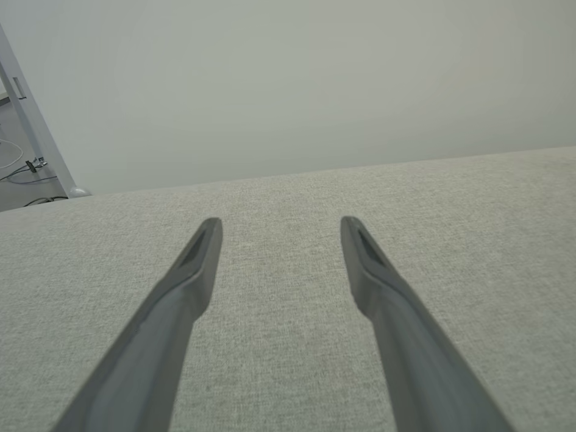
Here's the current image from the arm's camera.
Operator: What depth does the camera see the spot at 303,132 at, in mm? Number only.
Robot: 544
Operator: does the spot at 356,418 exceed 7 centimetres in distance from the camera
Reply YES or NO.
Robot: YES
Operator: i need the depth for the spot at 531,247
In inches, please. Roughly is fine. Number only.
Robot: 8
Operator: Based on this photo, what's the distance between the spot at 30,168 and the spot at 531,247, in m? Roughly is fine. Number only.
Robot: 1.69
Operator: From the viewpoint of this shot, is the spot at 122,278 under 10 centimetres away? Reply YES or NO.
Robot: NO
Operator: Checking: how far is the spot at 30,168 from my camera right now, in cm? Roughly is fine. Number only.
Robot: 124
